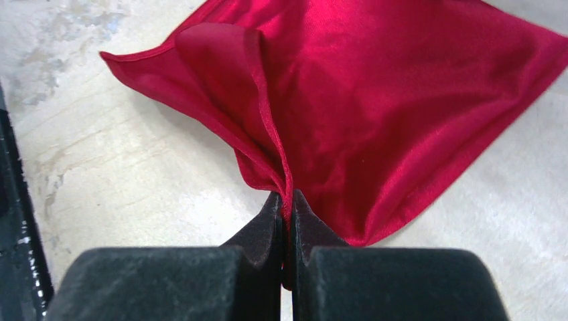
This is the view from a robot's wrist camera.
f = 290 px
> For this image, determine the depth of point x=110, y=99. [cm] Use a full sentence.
Seen from the camera, point x=110, y=99 lies at a depth of 26.9 centimetres.
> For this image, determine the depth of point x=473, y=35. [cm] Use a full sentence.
Seen from the camera, point x=473, y=35 lies at a depth of 18.1 centimetres.
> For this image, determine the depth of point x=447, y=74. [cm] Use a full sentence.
Seen from the camera, point x=447, y=74 lies at a depth of 18.0 centimetres.
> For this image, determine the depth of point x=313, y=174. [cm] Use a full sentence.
Seen from the camera, point x=313, y=174 lies at a depth of 18.8 centimetres.
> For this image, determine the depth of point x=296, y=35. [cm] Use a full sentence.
Seen from the camera, point x=296, y=35 lies at a depth of 22.2 centimetres.
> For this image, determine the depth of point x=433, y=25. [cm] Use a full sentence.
Seen from the camera, point x=433, y=25 lies at a depth of 19.0 centimetres.
